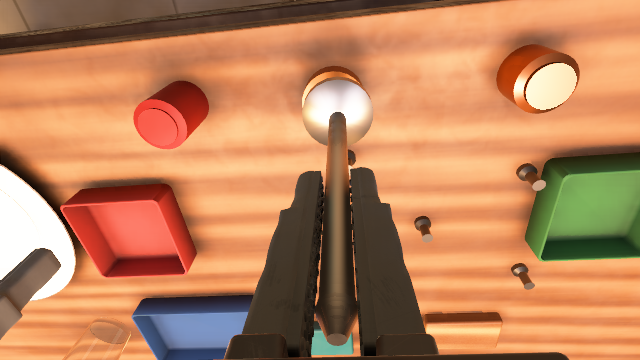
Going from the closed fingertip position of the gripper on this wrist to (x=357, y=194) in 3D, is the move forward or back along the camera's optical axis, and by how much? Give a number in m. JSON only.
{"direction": "back", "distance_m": 0.030}

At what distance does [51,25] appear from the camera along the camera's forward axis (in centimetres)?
103.6

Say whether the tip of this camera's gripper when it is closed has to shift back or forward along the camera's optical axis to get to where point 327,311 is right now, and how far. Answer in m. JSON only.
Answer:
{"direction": "back", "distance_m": 0.069}

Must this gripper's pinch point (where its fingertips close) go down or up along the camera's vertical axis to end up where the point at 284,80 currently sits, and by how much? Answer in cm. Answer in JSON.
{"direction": "up", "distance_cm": 9.3}

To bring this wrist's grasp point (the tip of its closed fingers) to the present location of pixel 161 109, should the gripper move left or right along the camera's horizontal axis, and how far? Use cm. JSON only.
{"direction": "left", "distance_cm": 13.4}

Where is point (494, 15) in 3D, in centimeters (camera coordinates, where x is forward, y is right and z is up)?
(27.3, 14.1, 13.3)

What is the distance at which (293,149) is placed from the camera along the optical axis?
345 mm

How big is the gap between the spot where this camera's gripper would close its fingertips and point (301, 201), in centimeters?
3.7

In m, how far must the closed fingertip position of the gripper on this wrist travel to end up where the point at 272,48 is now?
0.180

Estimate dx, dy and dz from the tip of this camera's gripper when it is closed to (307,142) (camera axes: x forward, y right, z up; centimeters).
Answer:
(17.2, -2.1, 4.0)

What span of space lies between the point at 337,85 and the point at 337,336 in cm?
17.6

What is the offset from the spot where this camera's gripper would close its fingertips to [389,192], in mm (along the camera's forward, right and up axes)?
(199, 67, -11)

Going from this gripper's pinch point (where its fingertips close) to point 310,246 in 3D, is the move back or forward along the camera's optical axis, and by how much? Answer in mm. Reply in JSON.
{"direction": "back", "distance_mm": 60}

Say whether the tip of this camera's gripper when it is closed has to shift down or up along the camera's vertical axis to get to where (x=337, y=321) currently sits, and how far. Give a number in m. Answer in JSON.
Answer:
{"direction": "down", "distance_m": 0.038}

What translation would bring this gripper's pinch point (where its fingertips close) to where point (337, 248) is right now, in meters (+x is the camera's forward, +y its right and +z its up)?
(-0.048, -0.002, -0.022)

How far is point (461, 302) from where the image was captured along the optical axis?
45.3 centimetres

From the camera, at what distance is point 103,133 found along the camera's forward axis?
34.6 centimetres

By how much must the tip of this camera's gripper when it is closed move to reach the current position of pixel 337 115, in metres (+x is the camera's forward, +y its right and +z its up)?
(0.062, 0.004, 0.046)
